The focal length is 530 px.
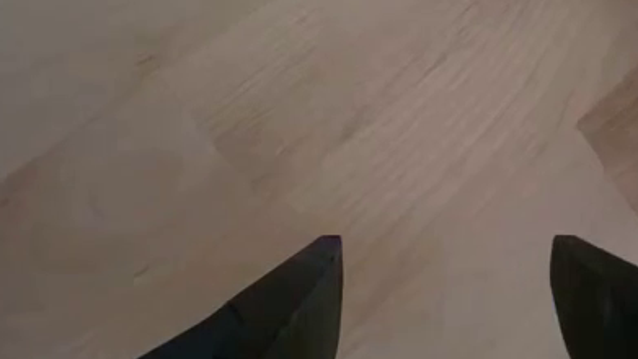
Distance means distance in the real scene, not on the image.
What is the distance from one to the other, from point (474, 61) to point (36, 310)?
0.14 metres

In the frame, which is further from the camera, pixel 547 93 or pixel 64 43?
pixel 547 93

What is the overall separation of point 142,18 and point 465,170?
0.10 meters

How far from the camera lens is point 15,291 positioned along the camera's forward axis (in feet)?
0.45

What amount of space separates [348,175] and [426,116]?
30 mm

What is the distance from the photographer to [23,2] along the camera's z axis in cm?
13.9

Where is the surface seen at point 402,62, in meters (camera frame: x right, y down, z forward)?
(0.025, -0.034, 0.154)

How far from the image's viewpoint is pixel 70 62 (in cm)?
14.1

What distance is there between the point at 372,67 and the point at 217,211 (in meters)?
0.06

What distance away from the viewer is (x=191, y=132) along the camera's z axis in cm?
14.4

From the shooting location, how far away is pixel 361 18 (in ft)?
0.50

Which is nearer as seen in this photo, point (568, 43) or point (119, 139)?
point (119, 139)

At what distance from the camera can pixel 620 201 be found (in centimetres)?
16.5

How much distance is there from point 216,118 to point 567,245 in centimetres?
9.4

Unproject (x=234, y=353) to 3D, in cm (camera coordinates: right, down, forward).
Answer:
(-0.9, 2.0, 6.3)

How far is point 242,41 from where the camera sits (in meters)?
0.15

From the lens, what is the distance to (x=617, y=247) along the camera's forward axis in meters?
0.16

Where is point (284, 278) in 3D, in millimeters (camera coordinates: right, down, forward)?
(-5, 16, 85)

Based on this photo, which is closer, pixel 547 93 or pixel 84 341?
pixel 84 341

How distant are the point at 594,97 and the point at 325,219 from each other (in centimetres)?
9.8

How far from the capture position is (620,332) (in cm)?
7.3
